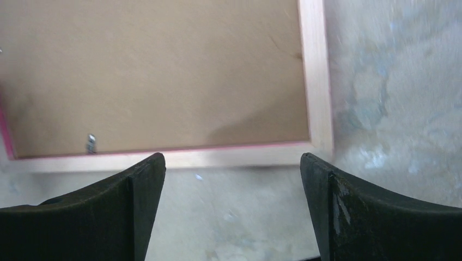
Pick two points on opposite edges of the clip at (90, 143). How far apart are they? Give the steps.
Actual size ≈ 2.0 cm
Edge pixels: (90, 134), (90, 154)
Size in the image = 154 - 134 = 20 px
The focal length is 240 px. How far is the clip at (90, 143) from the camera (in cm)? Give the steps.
Depth = focal length · actual size / size in the image = 240 · 2.0 / 20 = 24.0 cm
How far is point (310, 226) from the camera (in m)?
0.182
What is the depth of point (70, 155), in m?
0.244
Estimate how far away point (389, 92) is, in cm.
15.3
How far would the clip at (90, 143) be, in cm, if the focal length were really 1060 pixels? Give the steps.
Depth = focal length · actual size / size in the image = 1060 · 2.0 / 20 = 106.0 cm
